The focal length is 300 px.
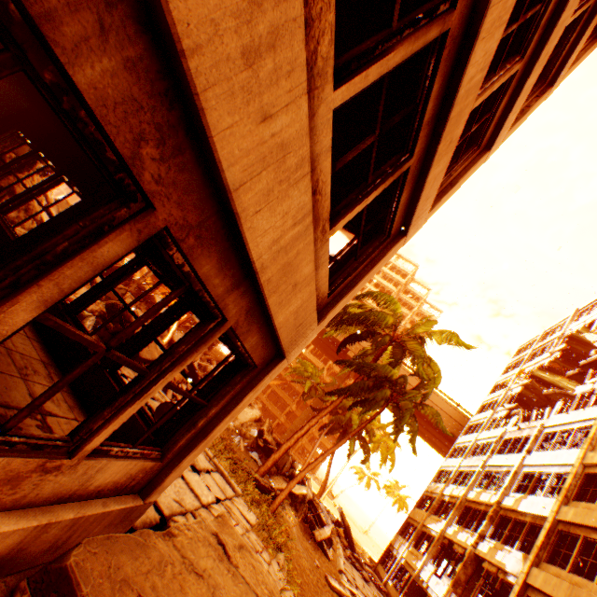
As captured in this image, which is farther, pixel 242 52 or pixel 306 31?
pixel 306 31

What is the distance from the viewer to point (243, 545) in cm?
454

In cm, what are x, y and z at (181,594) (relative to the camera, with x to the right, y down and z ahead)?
(-107, 270, 272)

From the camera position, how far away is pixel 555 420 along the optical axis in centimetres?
1892

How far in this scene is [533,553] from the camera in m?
13.1

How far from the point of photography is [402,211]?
4688 millimetres

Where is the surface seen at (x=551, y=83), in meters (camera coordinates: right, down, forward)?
(5.99, -5.09, 7.06)

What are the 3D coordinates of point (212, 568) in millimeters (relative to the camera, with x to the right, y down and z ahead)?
(-978, 3062, 3385)

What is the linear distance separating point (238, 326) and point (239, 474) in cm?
849

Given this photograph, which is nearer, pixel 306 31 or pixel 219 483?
pixel 306 31

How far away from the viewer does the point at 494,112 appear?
535cm

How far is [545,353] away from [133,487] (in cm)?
3631

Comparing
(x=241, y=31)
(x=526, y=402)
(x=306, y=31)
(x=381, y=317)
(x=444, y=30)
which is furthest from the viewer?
(x=526, y=402)

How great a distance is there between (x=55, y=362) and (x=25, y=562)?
2720 millimetres

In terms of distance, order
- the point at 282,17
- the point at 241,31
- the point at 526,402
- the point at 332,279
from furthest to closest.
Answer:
the point at 526,402 > the point at 332,279 > the point at 282,17 > the point at 241,31

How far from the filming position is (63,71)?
1.03 metres

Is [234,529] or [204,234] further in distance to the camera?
[234,529]

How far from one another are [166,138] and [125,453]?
9.72ft

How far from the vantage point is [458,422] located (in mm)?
36281

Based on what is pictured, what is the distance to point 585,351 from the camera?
2797 cm

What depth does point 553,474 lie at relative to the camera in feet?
52.2

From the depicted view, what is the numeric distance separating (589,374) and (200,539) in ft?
84.9

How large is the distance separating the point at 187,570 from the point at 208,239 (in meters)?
3.39
